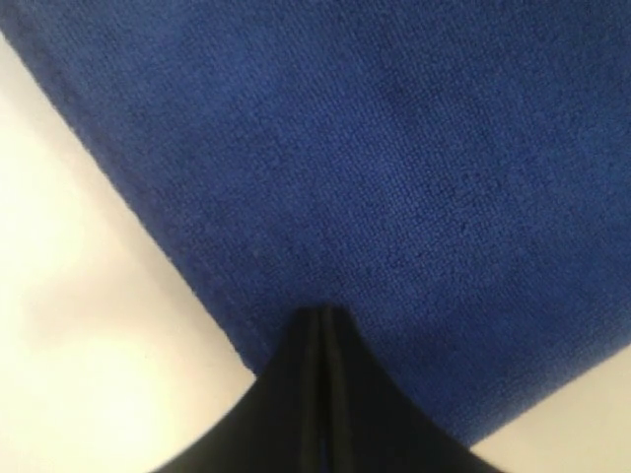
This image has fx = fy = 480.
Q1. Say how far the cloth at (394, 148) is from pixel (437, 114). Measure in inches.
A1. 0.5

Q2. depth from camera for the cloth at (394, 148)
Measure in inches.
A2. 4.4

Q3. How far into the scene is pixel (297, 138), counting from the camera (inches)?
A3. 4.3

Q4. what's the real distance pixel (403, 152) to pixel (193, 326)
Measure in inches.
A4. 2.7

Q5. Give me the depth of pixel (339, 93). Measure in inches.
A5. 4.3

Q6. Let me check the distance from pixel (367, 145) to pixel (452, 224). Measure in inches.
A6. 1.1

